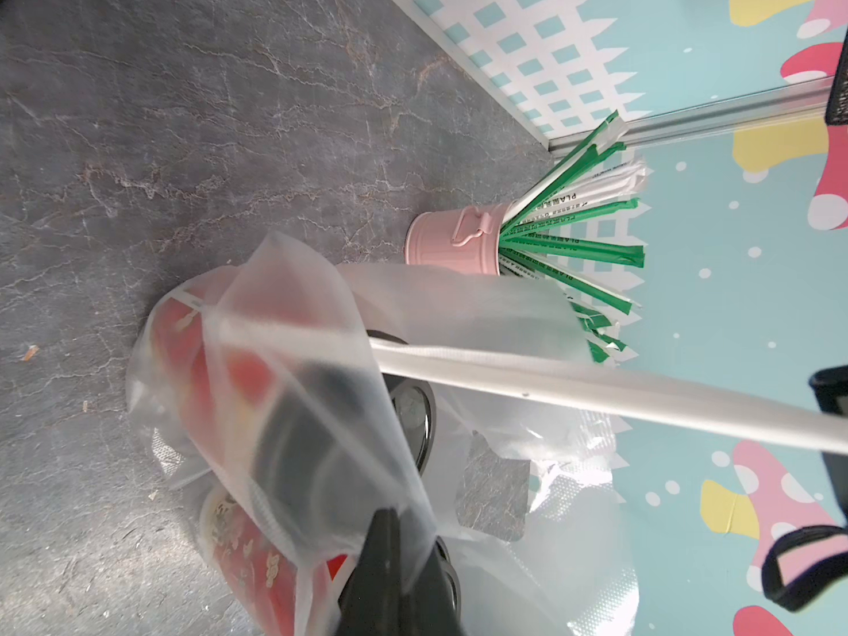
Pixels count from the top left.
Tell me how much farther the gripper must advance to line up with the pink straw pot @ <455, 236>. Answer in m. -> 0.316 m
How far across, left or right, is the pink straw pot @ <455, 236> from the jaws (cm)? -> 6.1 cm to the right
